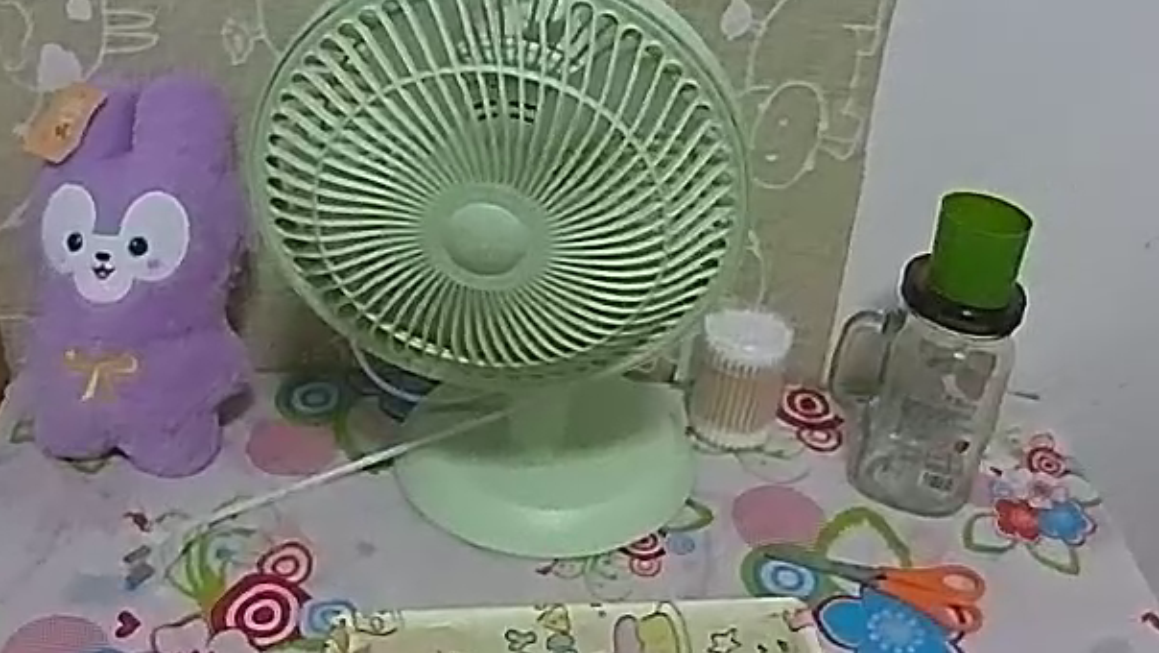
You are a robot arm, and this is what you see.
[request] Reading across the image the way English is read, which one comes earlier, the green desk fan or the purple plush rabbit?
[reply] The purple plush rabbit
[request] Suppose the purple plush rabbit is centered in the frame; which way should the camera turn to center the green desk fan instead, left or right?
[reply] Right
